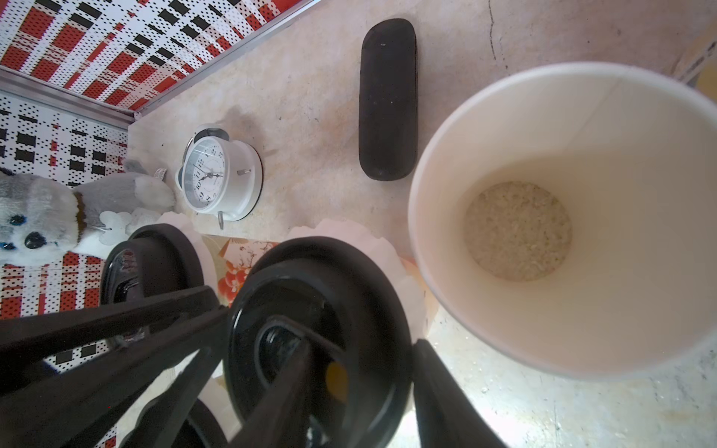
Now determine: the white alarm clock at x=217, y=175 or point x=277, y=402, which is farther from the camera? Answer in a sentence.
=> In terms of distance to the camera, between the white alarm clock at x=217, y=175 and point x=277, y=402 the larger belongs to the white alarm clock at x=217, y=175.
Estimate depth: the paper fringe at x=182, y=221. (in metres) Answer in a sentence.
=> The paper fringe at x=182, y=221 is at a depth of 0.176 m.
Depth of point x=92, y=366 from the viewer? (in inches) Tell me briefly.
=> In camera coordinates, point x=92, y=366 has a depth of 3.1 in.
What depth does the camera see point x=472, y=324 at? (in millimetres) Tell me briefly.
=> The z-distance from the camera to point x=472, y=324 is 83 mm.
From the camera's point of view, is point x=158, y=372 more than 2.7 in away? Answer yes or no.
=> Yes.
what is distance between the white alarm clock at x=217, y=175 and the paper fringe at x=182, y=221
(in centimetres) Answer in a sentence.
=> Taking depth into account, the white alarm clock at x=217, y=175 and the paper fringe at x=182, y=221 are 20.1 cm apart.
